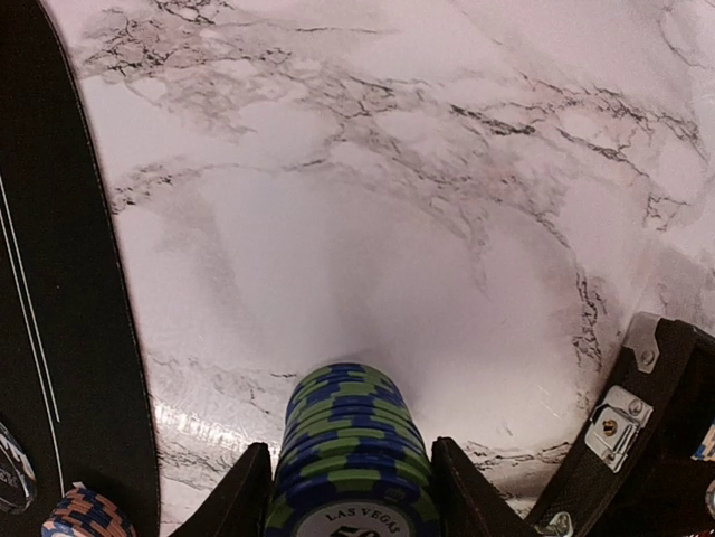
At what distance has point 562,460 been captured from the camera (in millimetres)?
133

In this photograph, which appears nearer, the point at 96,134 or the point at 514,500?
the point at 96,134

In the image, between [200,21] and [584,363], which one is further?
[584,363]

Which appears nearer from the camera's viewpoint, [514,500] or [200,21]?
[200,21]

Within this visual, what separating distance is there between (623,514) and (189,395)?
168 mm

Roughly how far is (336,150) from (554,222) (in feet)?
0.252

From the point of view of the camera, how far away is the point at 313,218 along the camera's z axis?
0.378 ft

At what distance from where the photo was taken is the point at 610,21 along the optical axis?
0.109m

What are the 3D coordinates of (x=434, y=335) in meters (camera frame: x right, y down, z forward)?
(0.028, 0.022, 0.122)

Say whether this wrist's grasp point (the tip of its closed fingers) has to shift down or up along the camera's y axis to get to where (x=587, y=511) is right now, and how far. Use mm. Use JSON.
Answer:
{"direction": "down", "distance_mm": 40}

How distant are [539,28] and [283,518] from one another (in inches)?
6.50

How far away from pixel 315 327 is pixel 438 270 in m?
0.043

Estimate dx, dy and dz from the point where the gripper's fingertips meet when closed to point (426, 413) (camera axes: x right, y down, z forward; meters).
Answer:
(0.026, -0.001, 0.032)

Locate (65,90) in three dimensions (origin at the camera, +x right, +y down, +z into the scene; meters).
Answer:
(-0.102, -0.063, 0.103)

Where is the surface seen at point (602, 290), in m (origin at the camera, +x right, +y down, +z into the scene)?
(0.095, 0.009, 0.123)

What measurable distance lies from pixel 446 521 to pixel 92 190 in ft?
0.468

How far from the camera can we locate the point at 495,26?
108mm

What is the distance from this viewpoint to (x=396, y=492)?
6.8cm

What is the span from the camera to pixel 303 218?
115 mm

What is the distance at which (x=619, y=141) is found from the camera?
116 mm

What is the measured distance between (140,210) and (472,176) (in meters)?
0.107

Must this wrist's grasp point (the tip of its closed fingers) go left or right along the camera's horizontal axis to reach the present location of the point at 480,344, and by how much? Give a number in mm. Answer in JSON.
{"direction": "right", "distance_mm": 44}

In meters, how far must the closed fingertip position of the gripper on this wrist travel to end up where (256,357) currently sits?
0.047

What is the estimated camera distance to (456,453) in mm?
82

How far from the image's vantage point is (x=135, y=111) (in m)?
0.107
